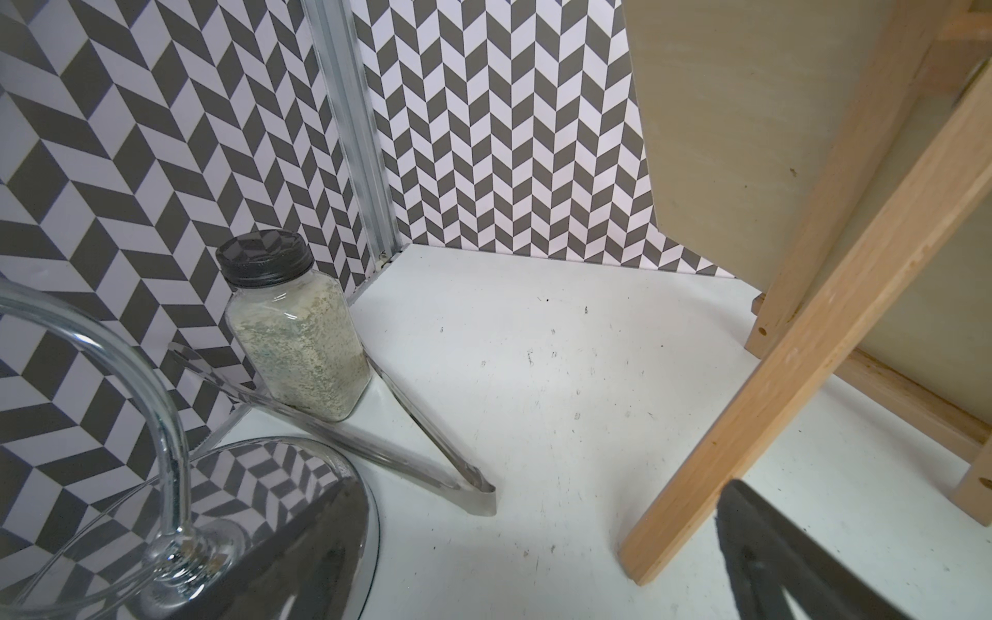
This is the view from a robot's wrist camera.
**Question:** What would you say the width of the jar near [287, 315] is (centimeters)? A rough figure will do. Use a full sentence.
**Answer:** The jar near [287, 315] is approximately 8 cm in width.

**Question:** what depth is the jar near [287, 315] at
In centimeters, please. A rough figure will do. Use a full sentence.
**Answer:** The jar near [287, 315] has a depth from the camera of 22 cm.

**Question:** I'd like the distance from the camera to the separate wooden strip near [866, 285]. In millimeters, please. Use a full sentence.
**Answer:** Along the camera's viewing axis, the separate wooden strip near [866, 285] is 114 mm out.

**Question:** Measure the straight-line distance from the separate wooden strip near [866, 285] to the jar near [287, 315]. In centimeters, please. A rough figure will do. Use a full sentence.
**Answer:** The jar near [287, 315] lies at a distance from the separate wooden strip near [866, 285] of about 28 cm.

